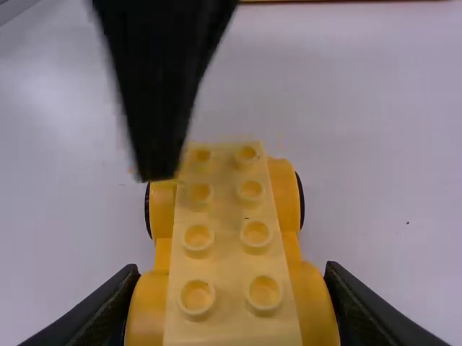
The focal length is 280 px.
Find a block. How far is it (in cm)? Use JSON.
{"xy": [229, 295], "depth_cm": 6.9}
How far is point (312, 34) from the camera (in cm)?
27.3
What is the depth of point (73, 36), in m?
0.290
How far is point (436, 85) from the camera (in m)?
0.204
